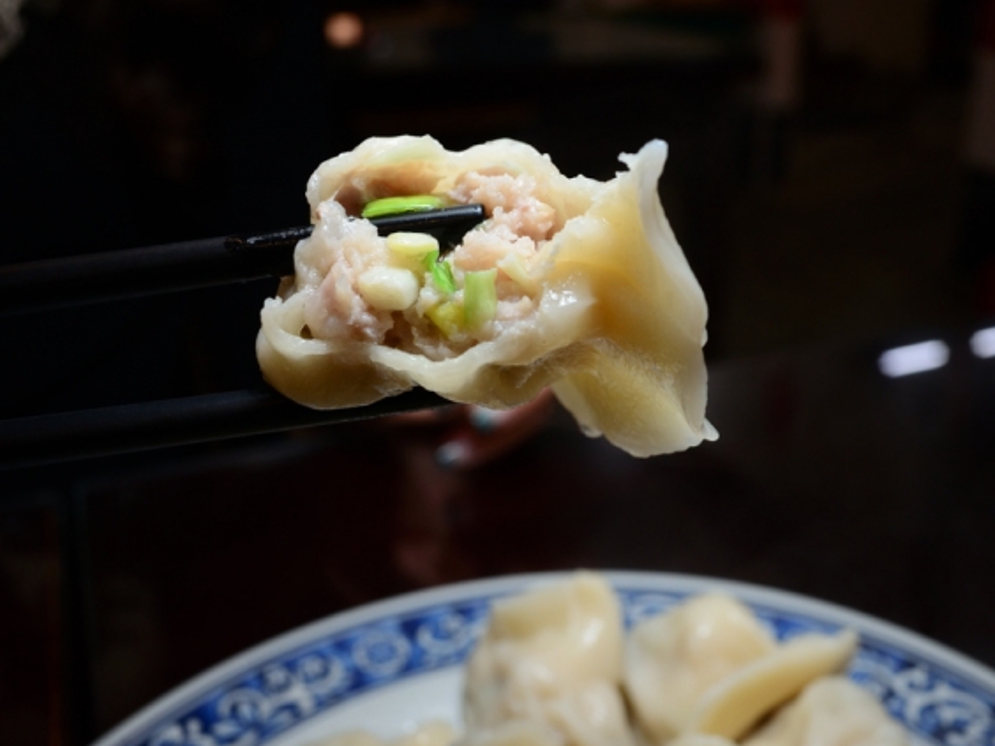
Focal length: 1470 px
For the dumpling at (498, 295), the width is 1.1 inches.
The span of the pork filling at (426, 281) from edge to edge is 0.7 inches.
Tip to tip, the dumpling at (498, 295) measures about 1.8 inches.
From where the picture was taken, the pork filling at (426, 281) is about 6.3 inches away.
